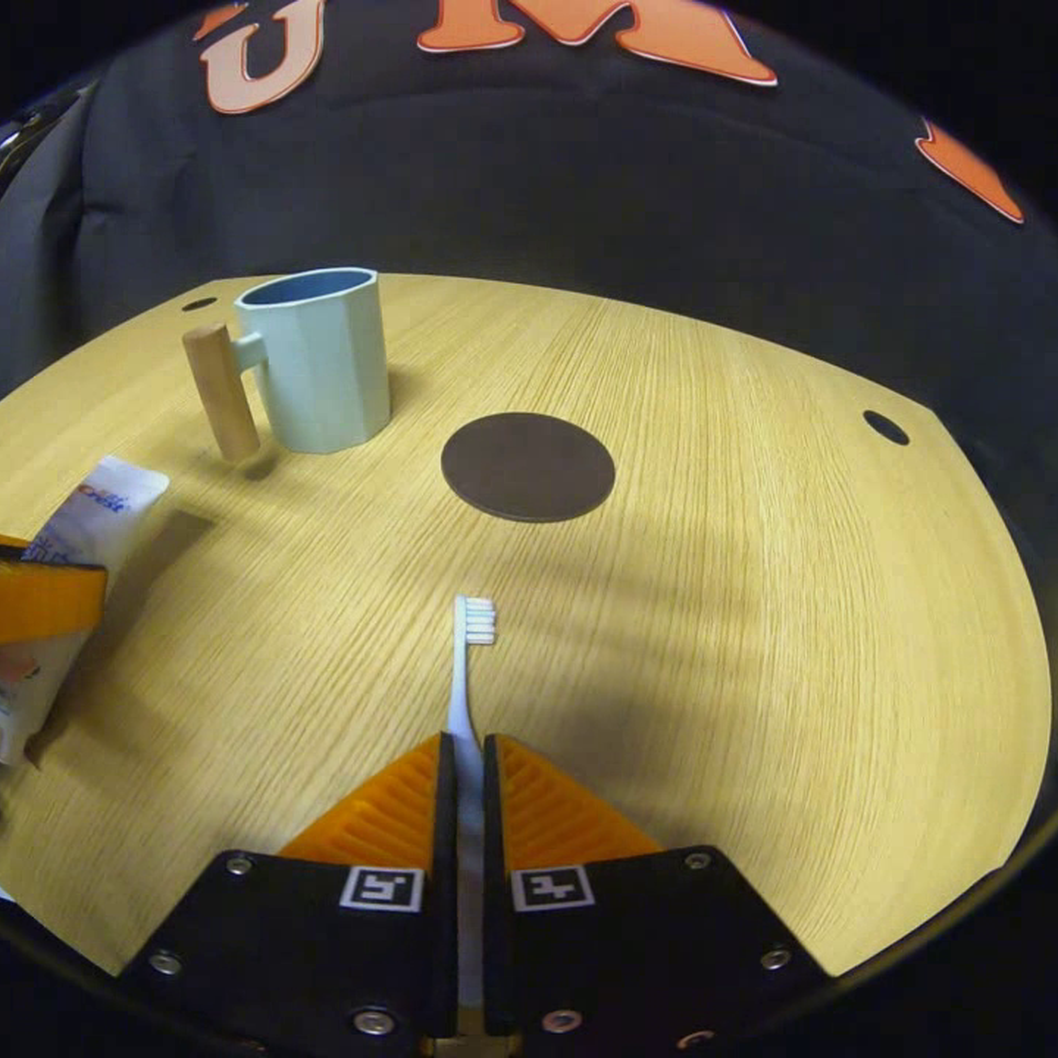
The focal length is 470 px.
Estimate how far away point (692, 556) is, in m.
0.195
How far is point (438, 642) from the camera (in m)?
0.169
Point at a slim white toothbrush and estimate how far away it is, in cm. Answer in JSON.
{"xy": [462, 704], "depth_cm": 14.9}
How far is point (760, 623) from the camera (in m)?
0.169
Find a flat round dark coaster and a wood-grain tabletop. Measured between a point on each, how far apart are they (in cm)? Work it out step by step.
Flat round dark coaster: at (528, 466), depth ~ 23.6 cm
Wood-grain tabletop: at (764, 617), depth ~ 17.0 cm
Difference in the image plane ~ 12.5 cm
Depth difference = 23.6 - 17.0 = 6.6 cm
Distance = sqrt(difference in the image plane**2 + depth difference**2) = sqrt(12.5**2 + 6.6**2) = 14.1 cm
